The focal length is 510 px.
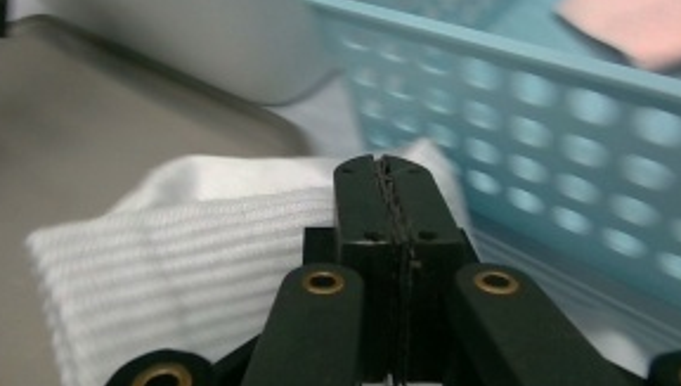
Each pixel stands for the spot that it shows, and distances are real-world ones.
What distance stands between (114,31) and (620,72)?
0.294m

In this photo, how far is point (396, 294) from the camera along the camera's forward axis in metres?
0.083

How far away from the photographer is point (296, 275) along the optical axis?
0.074 m

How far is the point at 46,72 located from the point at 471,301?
0.344 meters

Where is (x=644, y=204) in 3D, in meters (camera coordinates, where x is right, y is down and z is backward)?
(0.078, 0.003, -0.133)

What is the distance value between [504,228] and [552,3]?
151mm

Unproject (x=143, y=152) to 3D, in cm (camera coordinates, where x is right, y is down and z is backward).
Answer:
(-9.9, -2.0, -25.3)

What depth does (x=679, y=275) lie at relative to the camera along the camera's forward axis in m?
0.142

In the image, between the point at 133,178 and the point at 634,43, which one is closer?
the point at 634,43

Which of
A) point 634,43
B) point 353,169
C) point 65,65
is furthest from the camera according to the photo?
point 65,65

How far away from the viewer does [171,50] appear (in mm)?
273

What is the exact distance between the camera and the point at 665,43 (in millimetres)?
210

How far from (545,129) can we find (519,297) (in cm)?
8.0

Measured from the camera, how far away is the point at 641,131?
117 mm

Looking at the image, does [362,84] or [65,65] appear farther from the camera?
[65,65]

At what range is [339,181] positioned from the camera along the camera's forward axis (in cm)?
10.1

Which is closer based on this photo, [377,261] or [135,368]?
[135,368]

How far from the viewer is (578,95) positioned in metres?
0.122

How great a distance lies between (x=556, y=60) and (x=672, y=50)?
0.130 m

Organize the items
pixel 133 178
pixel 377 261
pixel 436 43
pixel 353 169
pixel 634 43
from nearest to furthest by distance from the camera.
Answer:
pixel 377 261 < pixel 353 169 < pixel 436 43 < pixel 634 43 < pixel 133 178

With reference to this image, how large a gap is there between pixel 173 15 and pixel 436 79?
14.8 cm

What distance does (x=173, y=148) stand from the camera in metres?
0.251

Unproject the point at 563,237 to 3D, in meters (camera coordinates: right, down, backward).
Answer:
(0.071, 0.014, -0.165)
